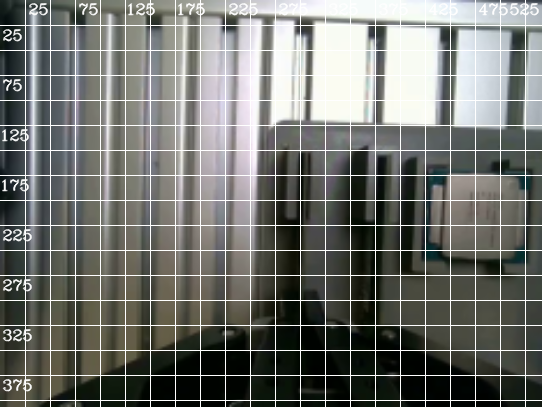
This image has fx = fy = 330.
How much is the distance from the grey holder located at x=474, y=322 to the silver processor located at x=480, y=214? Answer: It's about 6.1 cm.
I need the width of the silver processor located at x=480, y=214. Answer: 3.8 cm or so.
